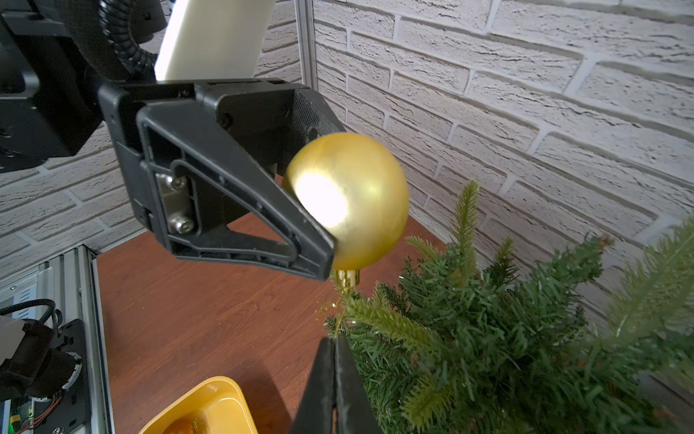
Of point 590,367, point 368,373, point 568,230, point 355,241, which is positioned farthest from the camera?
point 568,230

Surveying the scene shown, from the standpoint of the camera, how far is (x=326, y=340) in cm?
9.0

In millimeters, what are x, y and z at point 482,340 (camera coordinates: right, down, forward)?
(82, 66, 134)

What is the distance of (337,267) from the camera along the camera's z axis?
4.08 inches

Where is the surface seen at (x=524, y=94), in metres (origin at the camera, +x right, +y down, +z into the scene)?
(0.286, -0.167, 0.366)

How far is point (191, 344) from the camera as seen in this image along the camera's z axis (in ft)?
1.558

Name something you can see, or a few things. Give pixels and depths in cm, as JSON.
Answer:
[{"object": "large matte gold ornament", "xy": [353, 199], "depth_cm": 9.4}]

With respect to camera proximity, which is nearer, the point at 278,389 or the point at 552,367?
the point at 552,367

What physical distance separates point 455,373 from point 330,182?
4.53 inches

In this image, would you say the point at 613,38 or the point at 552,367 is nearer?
the point at 552,367

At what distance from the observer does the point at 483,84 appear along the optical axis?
405mm

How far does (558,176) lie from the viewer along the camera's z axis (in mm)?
376

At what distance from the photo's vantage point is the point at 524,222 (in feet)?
1.444

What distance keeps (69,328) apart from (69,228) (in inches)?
9.07

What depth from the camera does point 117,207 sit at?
0.624 m

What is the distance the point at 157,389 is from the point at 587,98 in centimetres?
78.1

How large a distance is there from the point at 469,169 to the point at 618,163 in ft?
0.653

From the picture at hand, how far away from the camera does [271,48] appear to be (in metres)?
0.668
